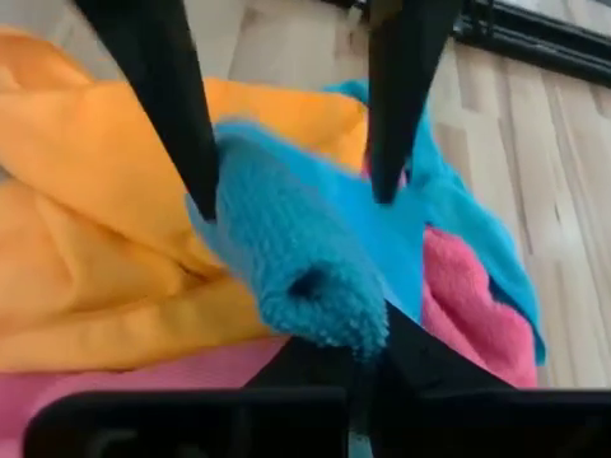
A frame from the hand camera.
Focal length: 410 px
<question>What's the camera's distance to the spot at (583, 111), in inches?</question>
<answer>18.5 in</answer>
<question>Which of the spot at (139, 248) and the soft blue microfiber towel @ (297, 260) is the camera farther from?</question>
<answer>the spot at (139, 248)</answer>
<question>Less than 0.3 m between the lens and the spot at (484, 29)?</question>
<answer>no</answer>
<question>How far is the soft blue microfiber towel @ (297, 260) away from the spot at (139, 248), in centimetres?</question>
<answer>20.3 cm</answer>
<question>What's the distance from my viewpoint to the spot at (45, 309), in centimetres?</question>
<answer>21.5 cm</answer>
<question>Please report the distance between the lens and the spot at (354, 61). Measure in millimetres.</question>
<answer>408 mm</answer>
